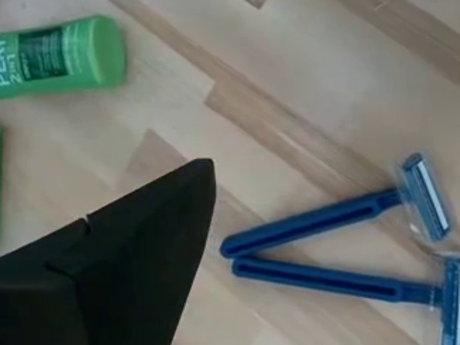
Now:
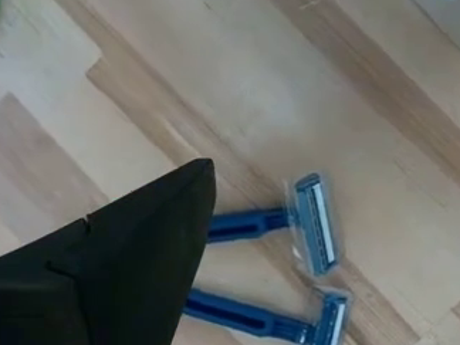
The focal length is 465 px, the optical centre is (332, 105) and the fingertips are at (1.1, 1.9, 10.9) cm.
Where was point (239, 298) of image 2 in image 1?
[368, 271]
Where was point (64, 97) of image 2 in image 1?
[191, 124]
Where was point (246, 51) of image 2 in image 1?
[334, 57]
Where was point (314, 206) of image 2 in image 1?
[421, 182]
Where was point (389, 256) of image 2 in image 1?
out of view
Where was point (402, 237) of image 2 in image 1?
out of view
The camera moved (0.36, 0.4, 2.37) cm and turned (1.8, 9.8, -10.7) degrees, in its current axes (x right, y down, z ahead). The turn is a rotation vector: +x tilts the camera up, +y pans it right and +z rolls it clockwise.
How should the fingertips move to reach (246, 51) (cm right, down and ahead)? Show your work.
Same point in image 1: (334, 57)
Lens distortion: small
With the camera's turn undone = (334, 57) rotated by (-1.8, -9.8, 10.7) degrees = (262, 65)
Parallax in x = 262 - 246 = 16 px
Pixels from centre = 262 - 332 = -70 px
Depth = (focal length · move right - pixels from centre · move ahead) / parallax = (465 · 0.36 - (-70) · 2.37) / 16 = (167.4 - (-165.9)) / 16 = 333.3 / 16 = 20.8 cm
Right of the camera = (x - centre x) · depth / focal length = (246 - 332) · 20.8 / 465 = -3.8 cm
Down from the camera = (y - centre y) · depth / focal length = (51 - 105) · 20.8 / 465 = -2.4 cm
Offset = (right, down, depth) - fingertips = (-3.8, -2.4, 20.8) - (1.1, 1.9, 10.9) = (-4.9, -4.3, 9.9) cm
Would closing now pinch that exact spot? no
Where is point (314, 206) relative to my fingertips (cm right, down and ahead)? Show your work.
Same point in image 1: (421, 182)
Lens distortion: small
With the camera's turn undone = (421, 182) rotated by (-1.8, -9.8, 10.7) degrees = (324, 203)
Parallax in x = 324 - 314 = 10 px
Pixels from centre = 324 - 332 = -8 px
Depth = (focal length · move right - pixels from centre · move ahead) / parallax = (465 · 0.36 - (-8) · 2.37) / 10 = (167.4 - (-18.96)) / 10 = 186.36 / 10 = 18.6 cm
Right of the camera = (x - centre x) · depth / focal length = (314 - 332) · 18.6 / 465 = -0.7 cm
Down from the camera = (y - centre y) · depth / focal length = (206 - 105) · 18.6 / 465 = 4.0 cm
Offset = (right, down, depth) - fingertips = (-0.7, 4.0, 18.6) - (1.1, 1.9, 10.9) = (-1.8, 2.1, 7.7) cm
Would closing now pinch that exact spot? no
